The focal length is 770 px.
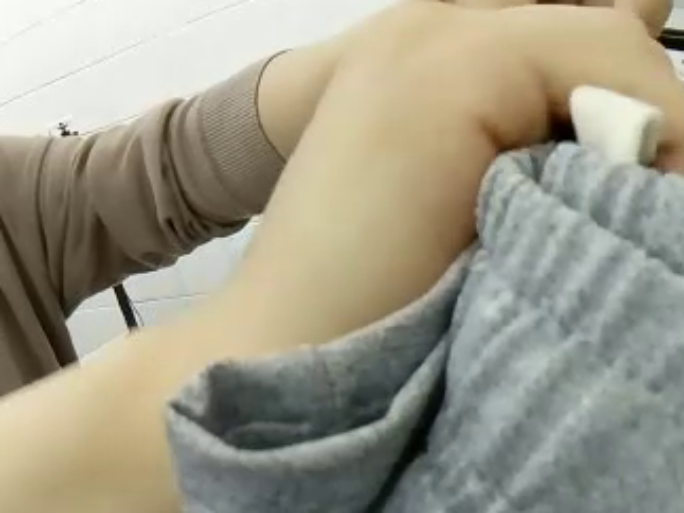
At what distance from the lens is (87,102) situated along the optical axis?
2.095 metres

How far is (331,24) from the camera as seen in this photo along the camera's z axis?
1.724 meters

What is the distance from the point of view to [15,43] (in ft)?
7.005

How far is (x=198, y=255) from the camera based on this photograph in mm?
2141
